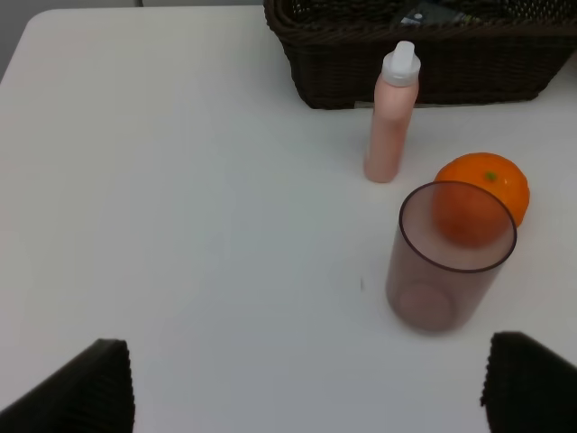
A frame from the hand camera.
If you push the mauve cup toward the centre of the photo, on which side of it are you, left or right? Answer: right
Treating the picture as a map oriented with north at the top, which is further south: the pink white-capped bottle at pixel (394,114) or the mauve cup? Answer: the mauve cup
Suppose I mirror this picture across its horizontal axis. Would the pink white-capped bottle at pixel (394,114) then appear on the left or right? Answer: right
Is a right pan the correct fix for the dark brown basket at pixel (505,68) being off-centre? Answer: yes
